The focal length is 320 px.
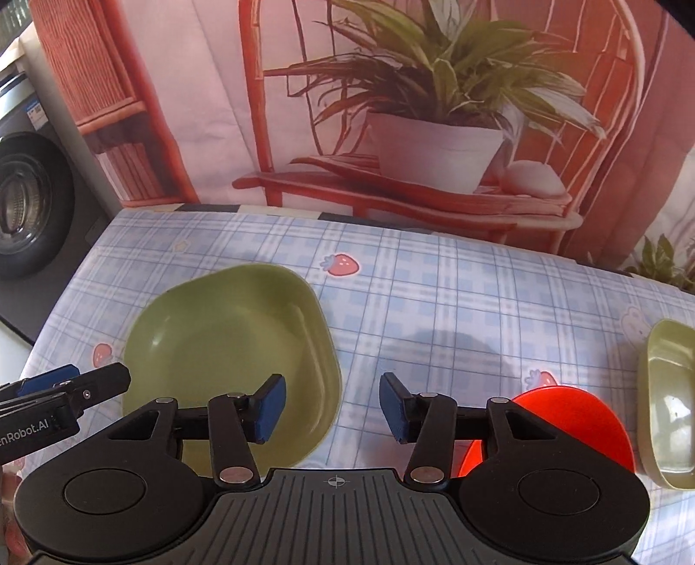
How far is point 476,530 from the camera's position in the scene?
0.134 ft

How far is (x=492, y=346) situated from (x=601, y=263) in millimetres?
335

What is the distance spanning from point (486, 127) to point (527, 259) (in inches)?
5.29

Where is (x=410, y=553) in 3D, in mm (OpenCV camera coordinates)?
(12, 38, 38)

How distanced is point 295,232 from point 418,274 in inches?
4.53

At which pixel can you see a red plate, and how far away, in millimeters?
(582, 422), 135 millimeters

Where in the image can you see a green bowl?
(671, 404)

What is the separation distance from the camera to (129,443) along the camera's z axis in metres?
0.060

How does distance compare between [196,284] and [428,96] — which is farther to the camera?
[428,96]

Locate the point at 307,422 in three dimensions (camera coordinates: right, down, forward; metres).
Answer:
(-0.015, 0.069, 0.182)

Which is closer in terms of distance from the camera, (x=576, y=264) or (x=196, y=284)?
(x=196, y=284)

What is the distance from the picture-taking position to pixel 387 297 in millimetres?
237

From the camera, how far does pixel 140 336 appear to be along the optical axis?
0.602 ft

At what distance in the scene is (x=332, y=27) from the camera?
206 millimetres

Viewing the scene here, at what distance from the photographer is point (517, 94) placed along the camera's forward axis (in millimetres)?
217

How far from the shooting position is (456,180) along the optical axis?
1.038 ft

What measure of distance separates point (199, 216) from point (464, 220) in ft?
0.993

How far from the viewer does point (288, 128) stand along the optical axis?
316 mm

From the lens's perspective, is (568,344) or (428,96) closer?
(568,344)
